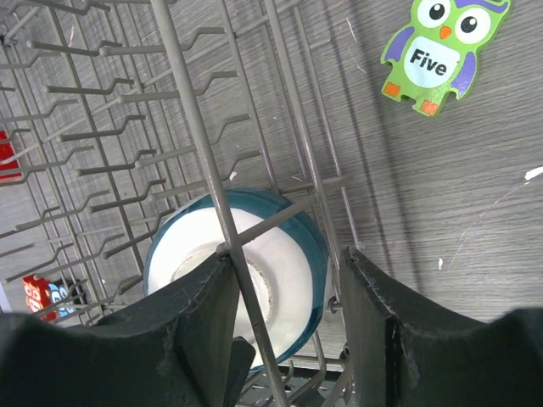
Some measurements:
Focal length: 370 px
Am I, at my fingertips, closer than 0.06 m to the blue-and-white bowl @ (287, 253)? Answer yes or no. Answer: Yes.
